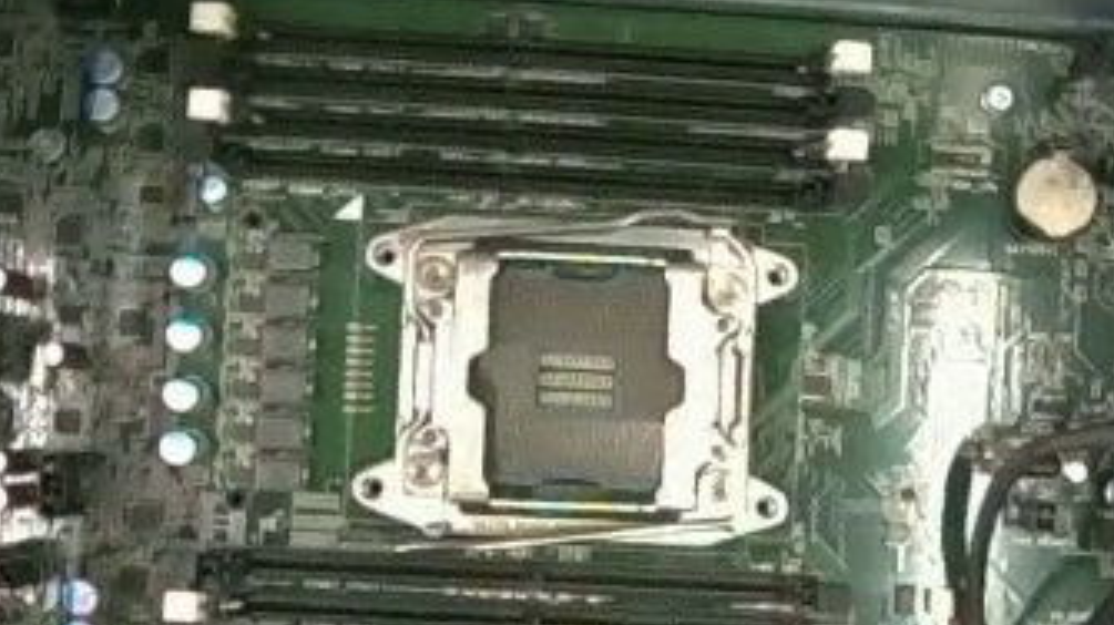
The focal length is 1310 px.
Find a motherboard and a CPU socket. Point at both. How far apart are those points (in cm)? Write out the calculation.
Motherboard: pixel (483, 400), depth ≈ 31.1 cm
CPU socket: pixel (580, 354), depth ≈ 31.4 cm
Gap in the image plane ≈ 2.5 cm
Depth gap = 31.4 - 31.1 = 0.3 cm
Straight-line distance = sqrt(gap in the image plane^2 + depth gap^2) = sqrt(2.5^2 + 0.3^2) = 2.5 cm
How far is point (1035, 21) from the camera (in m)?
0.318
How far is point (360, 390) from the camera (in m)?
0.314
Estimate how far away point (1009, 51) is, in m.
0.323
